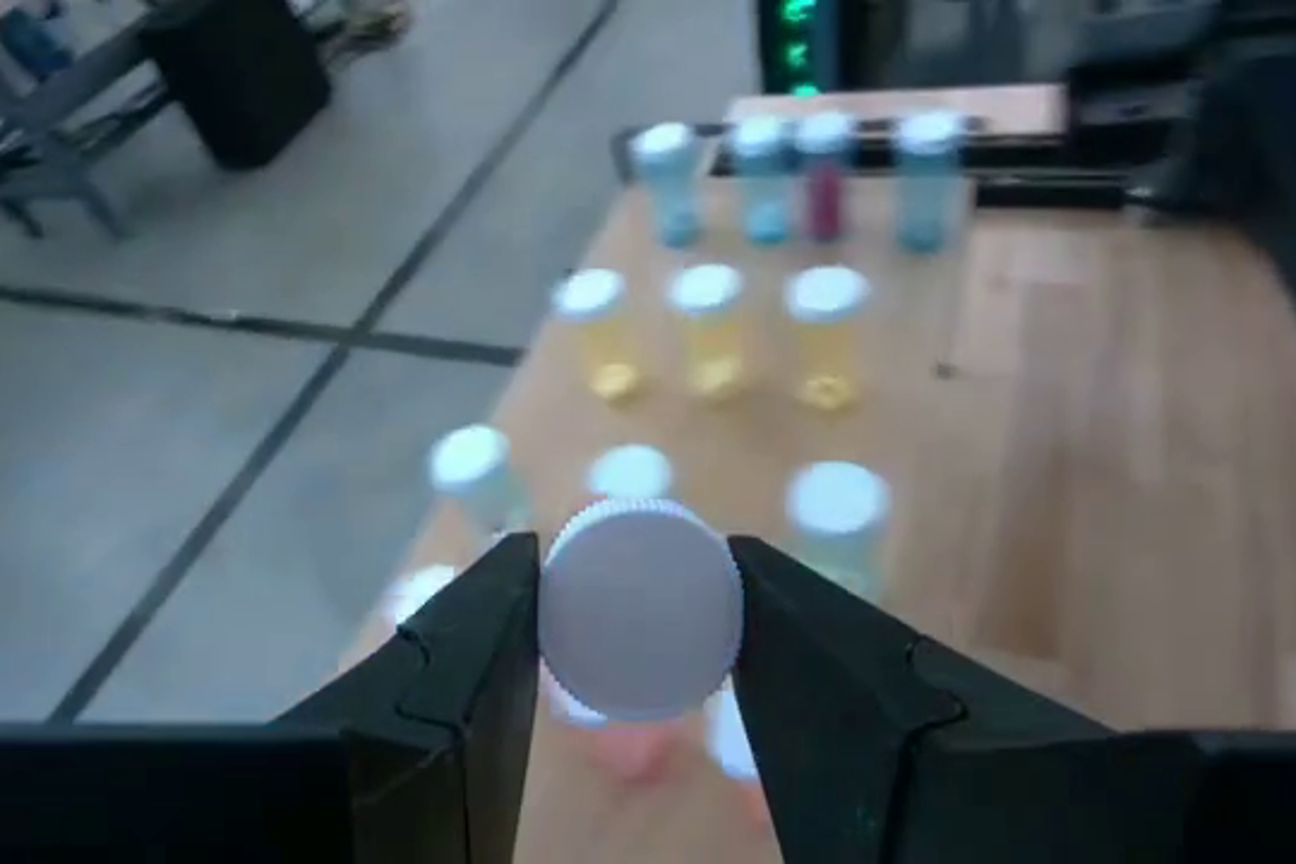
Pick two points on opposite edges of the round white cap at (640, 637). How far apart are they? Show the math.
Real size ~ 2.7 cm
Edges: (640, 500), (640, 721)
Apparent size = 721 - 500 = 221 px
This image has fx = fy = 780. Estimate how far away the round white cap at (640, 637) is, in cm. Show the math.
Distance = focal length * real size / apparent size = 780 * 2.7 / 221 = 9.5 cm
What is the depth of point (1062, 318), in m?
0.512
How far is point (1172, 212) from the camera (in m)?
0.538
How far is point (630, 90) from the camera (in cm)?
264.0
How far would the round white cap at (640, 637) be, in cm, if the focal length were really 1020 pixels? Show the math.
Distance = focal length * real size / apparent size = 1020 * 2.7 / 221 = 12.5 cm
